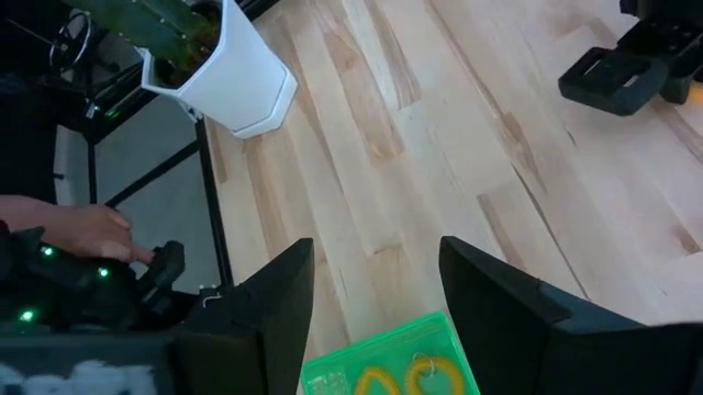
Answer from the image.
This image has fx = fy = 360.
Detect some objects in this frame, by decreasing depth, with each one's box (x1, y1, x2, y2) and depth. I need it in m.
- white plant pot: [142, 0, 298, 138], 0.418 m
- green cactus: [63, 0, 219, 82], 0.376 m
- green plastic tray: [301, 312, 480, 395], 0.353 m

